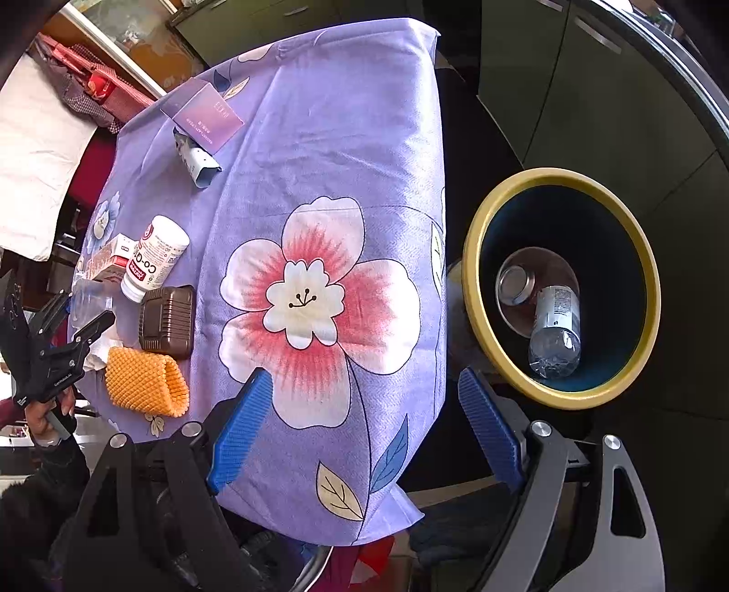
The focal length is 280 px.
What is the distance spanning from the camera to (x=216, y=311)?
8.44 inches

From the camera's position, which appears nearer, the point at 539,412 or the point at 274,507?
the point at 274,507

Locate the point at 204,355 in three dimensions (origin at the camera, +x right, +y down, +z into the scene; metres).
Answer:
(-0.134, 0.047, 0.211)

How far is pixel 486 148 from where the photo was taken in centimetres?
85.0

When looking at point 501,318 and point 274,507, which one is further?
point 501,318

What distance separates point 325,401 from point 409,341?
70 millimetres

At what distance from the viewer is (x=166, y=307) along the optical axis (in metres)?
0.199

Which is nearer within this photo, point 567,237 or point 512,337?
point 567,237

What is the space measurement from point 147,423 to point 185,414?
0.083 metres

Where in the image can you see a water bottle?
(556,332)

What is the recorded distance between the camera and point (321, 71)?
24.3 centimetres

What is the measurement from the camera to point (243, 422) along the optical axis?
8.5 cm

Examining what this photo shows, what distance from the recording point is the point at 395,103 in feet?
0.691

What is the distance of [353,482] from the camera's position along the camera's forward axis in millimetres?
167

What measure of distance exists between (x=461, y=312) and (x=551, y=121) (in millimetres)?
608

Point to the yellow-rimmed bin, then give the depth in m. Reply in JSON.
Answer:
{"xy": [562, 292], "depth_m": 0.256}

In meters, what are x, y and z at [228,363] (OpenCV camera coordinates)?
(-0.107, 0.050, 0.204)

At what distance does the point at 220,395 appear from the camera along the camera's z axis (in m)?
0.202

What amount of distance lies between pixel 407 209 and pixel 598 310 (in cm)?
27.6
